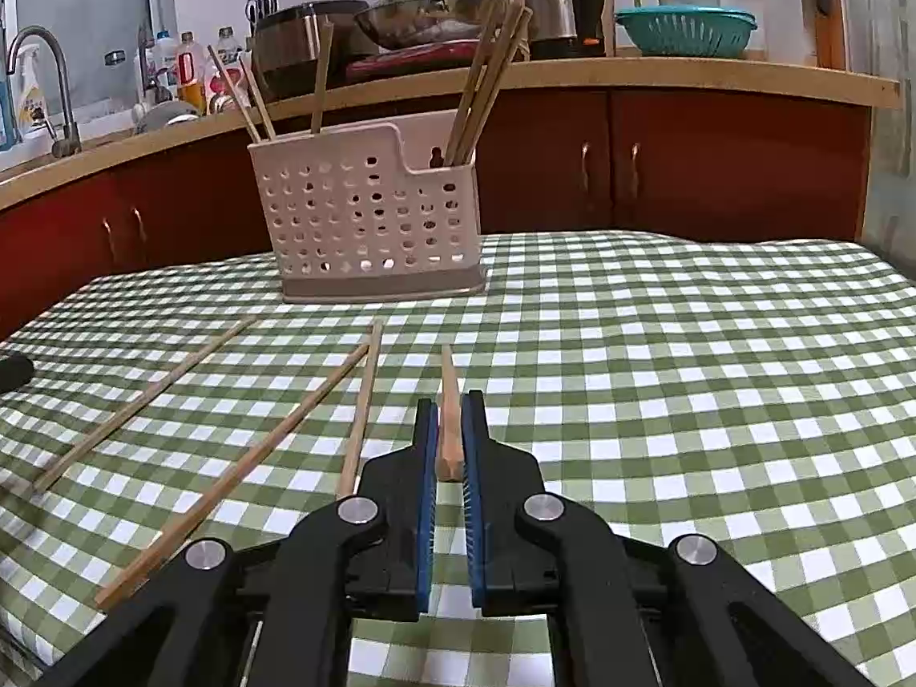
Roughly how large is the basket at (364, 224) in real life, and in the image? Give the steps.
Actual size ≈ 14.6 cm
Edge pixels: (357, 123), (380, 299)
Size in the image = √((380 - 357)² + (299 - 123)²) = 177 px
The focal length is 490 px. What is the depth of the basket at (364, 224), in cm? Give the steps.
Distance from the camera = focal length · actual size / size in the image = 490 · 14.6 / 177 = 40.4 cm
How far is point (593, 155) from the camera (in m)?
0.66
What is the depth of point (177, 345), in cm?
38.1
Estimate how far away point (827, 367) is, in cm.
24.2
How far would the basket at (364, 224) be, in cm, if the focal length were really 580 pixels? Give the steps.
Distance from the camera = focal length · actual size / size in the image = 580 · 14.6 / 177 = 47.8 cm
